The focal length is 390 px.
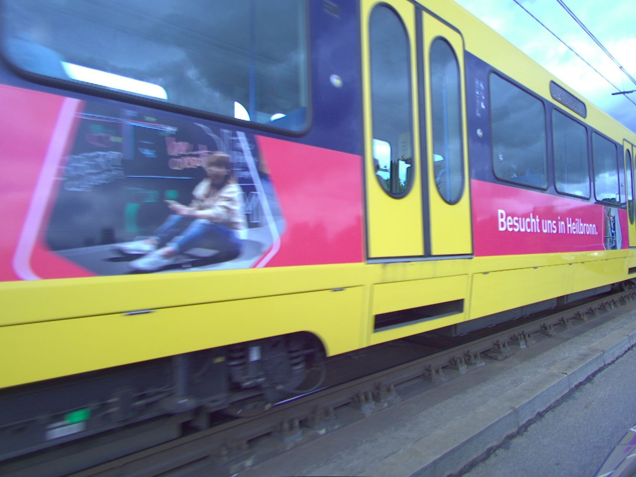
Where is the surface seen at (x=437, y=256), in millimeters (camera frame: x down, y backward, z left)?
(146, -3220, -976)

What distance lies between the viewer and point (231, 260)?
6.80 ft

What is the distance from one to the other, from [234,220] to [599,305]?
8.12 m

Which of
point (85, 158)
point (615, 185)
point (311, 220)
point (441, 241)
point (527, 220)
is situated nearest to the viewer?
point (85, 158)

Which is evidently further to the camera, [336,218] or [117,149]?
[336,218]

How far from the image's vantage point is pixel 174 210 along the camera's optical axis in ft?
6.29

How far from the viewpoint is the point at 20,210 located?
1.50m

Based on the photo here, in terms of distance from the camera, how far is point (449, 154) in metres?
3.74

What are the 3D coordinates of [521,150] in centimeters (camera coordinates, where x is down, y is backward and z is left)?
(-194, -899, -470)

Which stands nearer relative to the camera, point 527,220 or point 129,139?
point 129,139

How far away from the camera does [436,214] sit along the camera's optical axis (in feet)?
10.7

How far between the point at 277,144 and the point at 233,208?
1.57ft

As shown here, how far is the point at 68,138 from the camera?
5.25 feet

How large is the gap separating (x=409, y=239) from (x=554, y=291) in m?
3.12

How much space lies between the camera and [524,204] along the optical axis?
14.4 ft

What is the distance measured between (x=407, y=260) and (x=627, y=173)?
259 inches

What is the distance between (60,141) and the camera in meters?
1.57

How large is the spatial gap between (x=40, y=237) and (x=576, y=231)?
604 centimetres

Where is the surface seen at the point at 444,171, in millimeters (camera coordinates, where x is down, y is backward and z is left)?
(-611, -3691, -1192)

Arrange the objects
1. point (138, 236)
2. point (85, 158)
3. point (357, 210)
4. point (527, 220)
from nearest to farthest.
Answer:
point (85, 158) < point (138, 236) < point (357, 210) < point (527, 220)

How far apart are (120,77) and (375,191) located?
168 centimetres

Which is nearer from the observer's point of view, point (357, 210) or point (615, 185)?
point (357, 210)

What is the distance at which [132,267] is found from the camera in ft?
5.67
